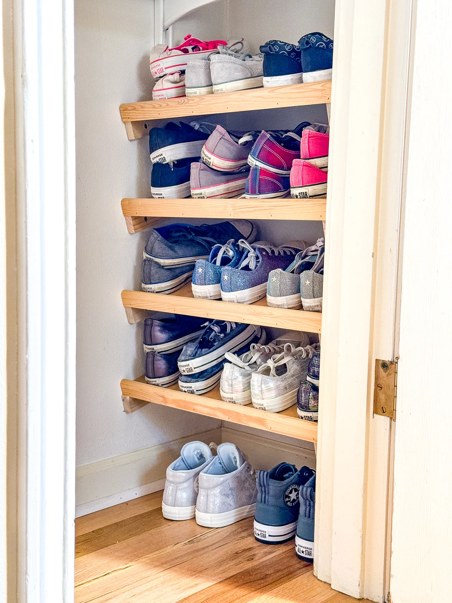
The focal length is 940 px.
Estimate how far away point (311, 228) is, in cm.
209.5
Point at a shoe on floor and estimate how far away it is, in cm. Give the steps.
Pixel: (226, 489)
Opposite edges: (216, 527), (236, 446)
Apparent size = sqrt((236 - 216)^2 + (527 - 446)^2) = 83 px
Actual size: about 17.2 cm
Distance from the camera = focal length * actual size / apparent size = 940 * 17.2 / 83 = 194.8 cm
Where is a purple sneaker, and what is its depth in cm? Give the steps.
Pixel: (255, 271)
Opposite edges: (221, 298), (301, 241)
Apparent size = sqrt((301 - 221)^2 + (298 - 241)^2) = 98 px
Actual size: about 19.8 cm
Distance from the camera = focal length * actual size / apparent size = 940 * 19.8 / 98 = 189.9 cm
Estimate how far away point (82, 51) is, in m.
1.930
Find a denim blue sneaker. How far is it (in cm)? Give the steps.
Pixel: (193, 241)
Opposite edges: (143, 253), (255, 228)
Apparent size = sqrt((255 - 143)^2 + (253 - 228)^2) = 115 px
Actual size: about 25.0 cm
Distance from the camera = focal length * actual size / apparent size = 940 * 25.0 / 115 = 204.3 cm
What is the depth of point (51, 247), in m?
1.079
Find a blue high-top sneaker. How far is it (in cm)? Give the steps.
Pixel: (306, 522)
Opposite edges: (304, 560), (313, 475)
Apparent size = sqrt((313 - 304)^2 + (560 - 475)^2) = 85 px
Actual size: about 16.4 cm
Distance from the camera = focal length * actual size / apparent size = 940 * 16.4 / 85 = 181.4 cm
